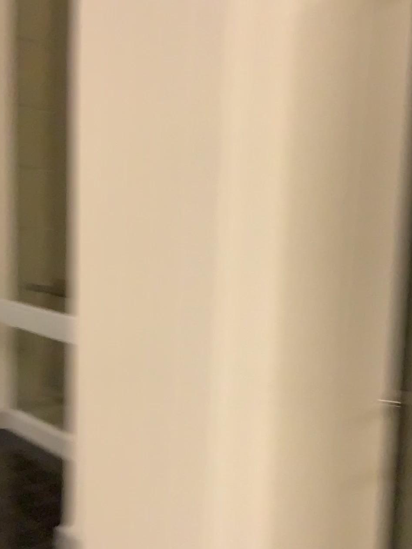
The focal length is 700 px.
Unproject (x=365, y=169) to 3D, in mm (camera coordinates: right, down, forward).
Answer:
(396, -262, 1746)

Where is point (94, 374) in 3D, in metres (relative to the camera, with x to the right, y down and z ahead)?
(-0.36, 0.32, 2.24)

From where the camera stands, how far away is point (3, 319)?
11.9 ft

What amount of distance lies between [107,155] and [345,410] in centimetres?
105

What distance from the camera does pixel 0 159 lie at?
4434mm

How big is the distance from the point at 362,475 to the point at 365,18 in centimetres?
114

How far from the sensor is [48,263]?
4.66 metres

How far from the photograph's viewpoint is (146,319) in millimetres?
2059

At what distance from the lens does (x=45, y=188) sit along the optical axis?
183 inches

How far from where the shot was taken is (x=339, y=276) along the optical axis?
1815 millimetres

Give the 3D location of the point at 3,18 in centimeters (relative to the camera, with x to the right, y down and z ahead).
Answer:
(-124, -156, 435)

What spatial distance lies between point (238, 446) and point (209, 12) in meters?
1.15

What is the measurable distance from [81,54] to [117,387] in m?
1.07

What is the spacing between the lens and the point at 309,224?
188 centimetres

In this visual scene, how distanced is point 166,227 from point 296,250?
372 mm

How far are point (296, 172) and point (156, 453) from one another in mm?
904

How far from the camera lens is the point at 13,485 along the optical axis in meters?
3.58

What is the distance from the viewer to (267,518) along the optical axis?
2.01 m
